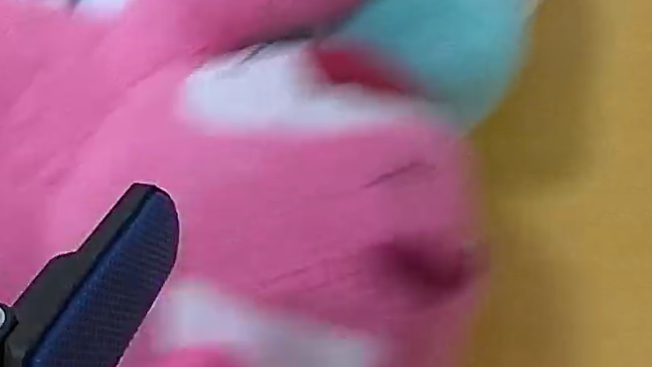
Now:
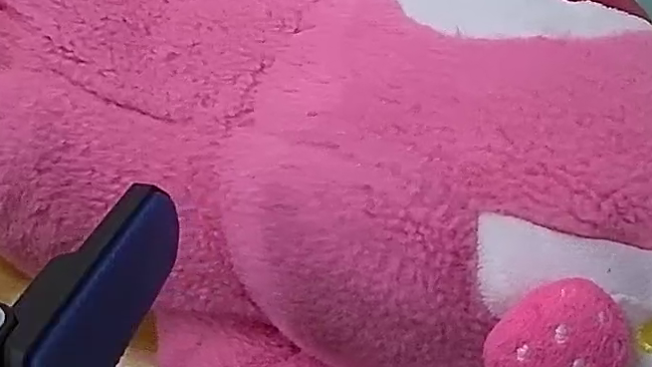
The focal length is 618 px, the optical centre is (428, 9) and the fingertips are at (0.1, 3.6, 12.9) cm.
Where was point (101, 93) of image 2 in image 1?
out of view
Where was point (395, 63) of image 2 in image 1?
[164, 145]
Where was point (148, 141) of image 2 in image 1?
out of view
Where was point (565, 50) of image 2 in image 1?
[293, 143]
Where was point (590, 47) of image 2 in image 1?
[316, 141]
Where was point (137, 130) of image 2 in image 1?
out of view
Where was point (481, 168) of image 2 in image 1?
[194, 246]
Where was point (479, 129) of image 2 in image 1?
[202, 210]
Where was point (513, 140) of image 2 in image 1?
[224, 222]
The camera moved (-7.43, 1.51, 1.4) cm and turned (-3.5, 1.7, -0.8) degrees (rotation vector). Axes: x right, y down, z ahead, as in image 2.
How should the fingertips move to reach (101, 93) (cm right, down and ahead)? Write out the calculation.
Same point in image 1: out of view, so can't triangulate
Estimated depth ≈ 14.7 cm
Right of the camera ≈ -8.7 cm
Down from the camera ≈ 2.2 cm
From the fingertips = (right, down, depth) − fingertips = (-8.7, 2.2, 14.7) − (0.1, 3.6, 12.9) = (-8.8, -1.4, 1.8) cm
Between the fingers? no
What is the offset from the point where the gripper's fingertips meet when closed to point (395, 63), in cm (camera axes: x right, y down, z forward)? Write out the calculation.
Same point in image 1: (164, 145)
Lens distortion: too large to triangulate
Estimated depth ≈ 14.6 cm
Right of the camera = (x − centre x) × depth ÷ focal length = (395 − 428) × 14.6 ÷ 618 = -0.8 cm
Down from the camera = (y − centre y) × depth ÷ focal length = (63 − 9) × 14.6 ÷ 618 = 1.3 cm
From the fingertips = (right, down, depth) − fingertips = (-0.8, 1.3, 14.6) − (0.1, 3.6, 12.9) = (-0.9, -2.3, 1.7) cm
Between the fingers? no
